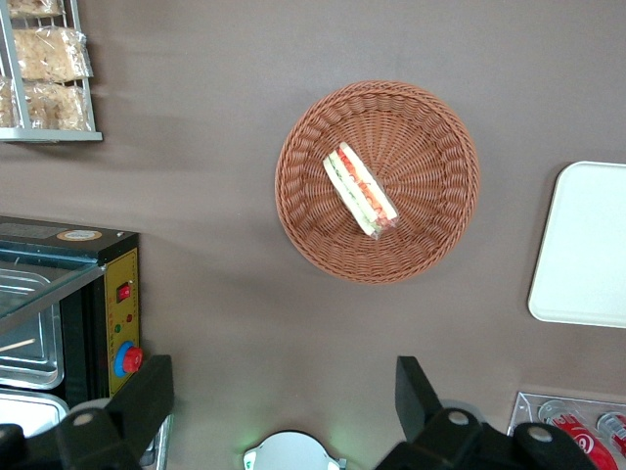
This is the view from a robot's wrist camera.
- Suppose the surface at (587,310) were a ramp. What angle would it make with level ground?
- 1°
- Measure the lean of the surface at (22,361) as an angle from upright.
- 82°
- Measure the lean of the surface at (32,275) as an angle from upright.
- 4°
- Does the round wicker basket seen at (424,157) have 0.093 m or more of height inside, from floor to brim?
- no
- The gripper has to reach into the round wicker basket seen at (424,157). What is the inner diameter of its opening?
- 0.275 m
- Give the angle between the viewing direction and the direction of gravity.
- 14°
